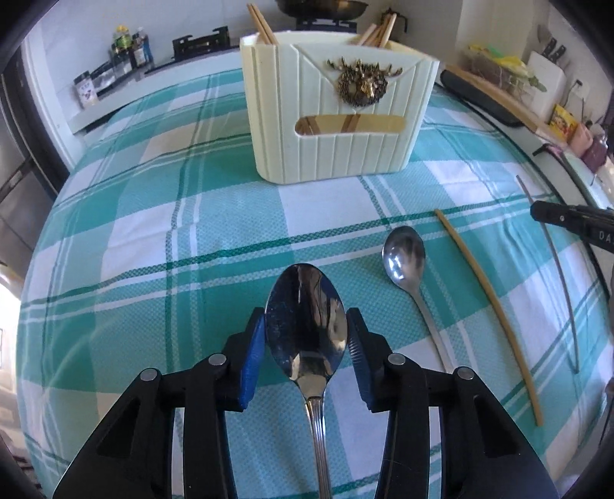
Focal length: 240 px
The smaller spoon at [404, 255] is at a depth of 5.9 in.
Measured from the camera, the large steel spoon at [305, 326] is 4.1 in away.
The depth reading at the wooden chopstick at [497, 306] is 5.6 in.
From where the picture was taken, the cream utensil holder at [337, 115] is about 6.2 in away.
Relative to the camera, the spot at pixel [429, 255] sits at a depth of 6.7 in.
